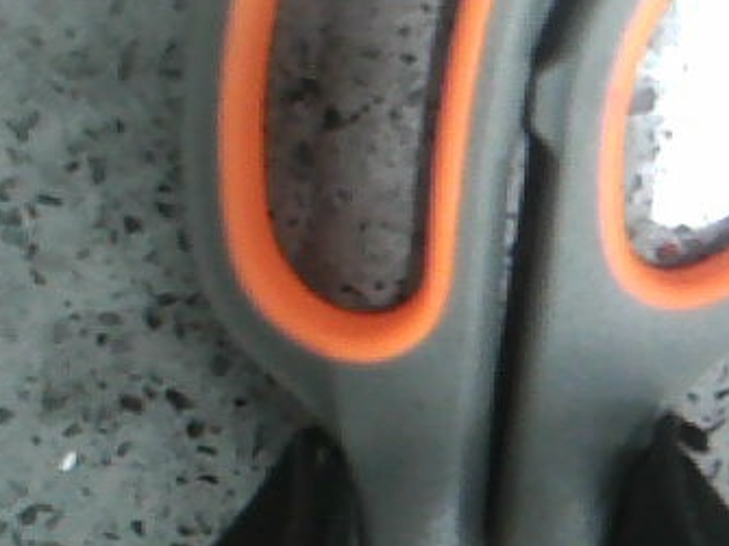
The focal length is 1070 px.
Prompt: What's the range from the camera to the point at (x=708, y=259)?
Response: about 11.1 centimeters

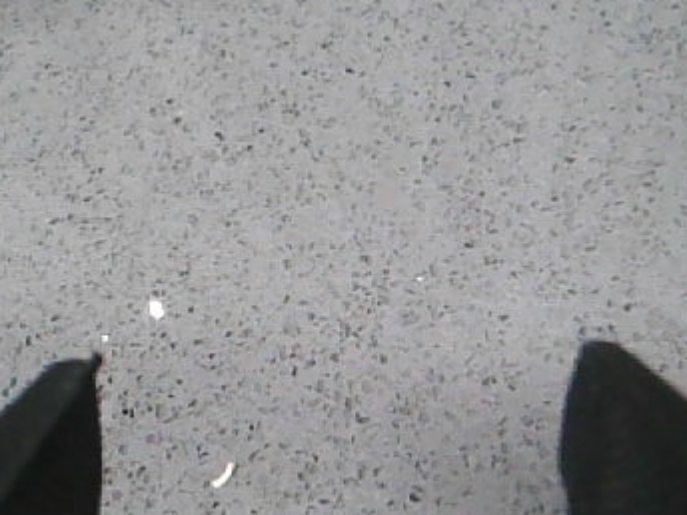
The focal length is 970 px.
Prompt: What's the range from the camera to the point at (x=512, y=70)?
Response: about 31.5 centimeters

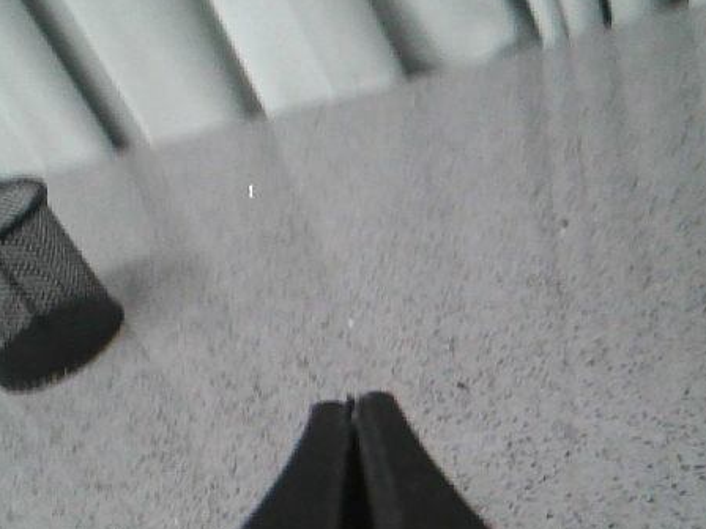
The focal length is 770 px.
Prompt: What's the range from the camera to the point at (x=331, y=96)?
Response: about 64.8 centimeters

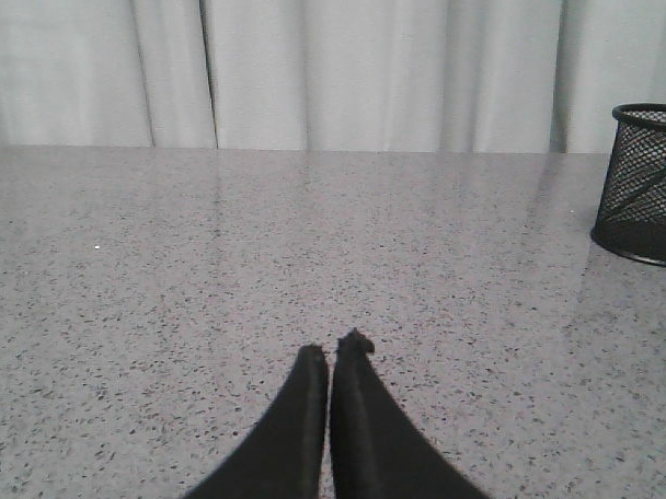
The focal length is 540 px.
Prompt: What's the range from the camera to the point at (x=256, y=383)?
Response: about 25.3 centimeters

